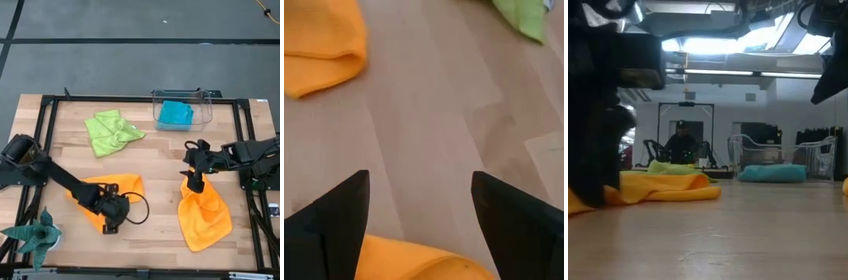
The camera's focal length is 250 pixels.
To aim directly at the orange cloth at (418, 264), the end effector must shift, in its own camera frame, down.
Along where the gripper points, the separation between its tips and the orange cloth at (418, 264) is 63 mm.
